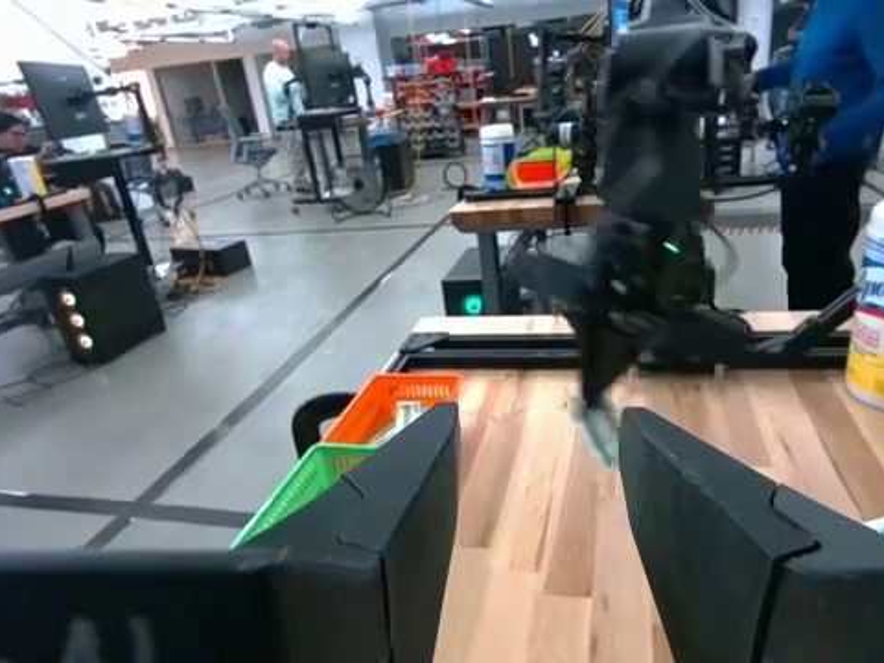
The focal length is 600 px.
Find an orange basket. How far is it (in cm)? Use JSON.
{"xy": [393, 387], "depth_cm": 71.5}
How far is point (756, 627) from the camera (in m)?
0.064
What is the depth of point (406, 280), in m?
3.827
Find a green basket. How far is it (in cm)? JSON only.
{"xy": [328, 461], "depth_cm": 58.4}
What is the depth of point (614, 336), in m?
0.428
